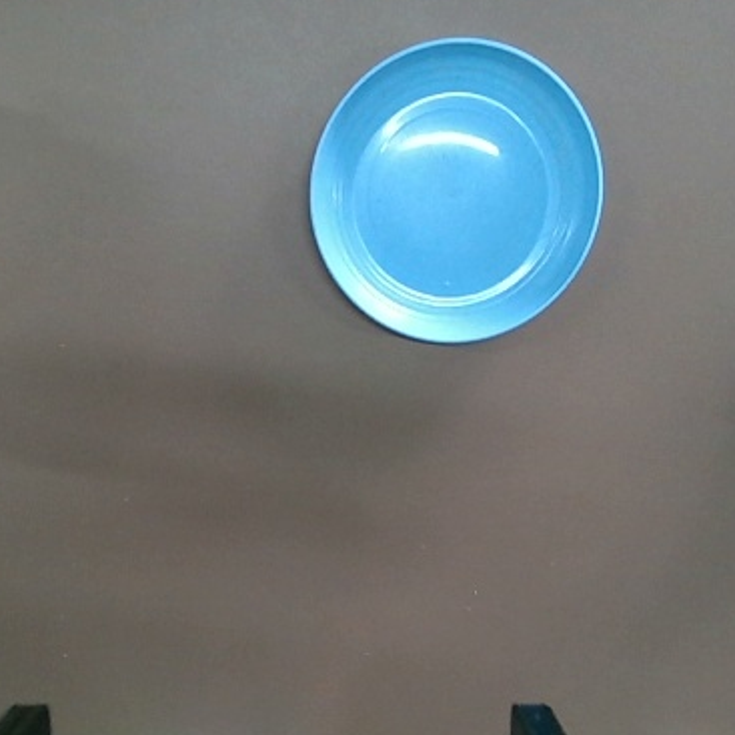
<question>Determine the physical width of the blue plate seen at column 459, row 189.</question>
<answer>7.8 inches</answer>
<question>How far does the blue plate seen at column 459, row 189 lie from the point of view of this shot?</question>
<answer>21.4 inches</answer>
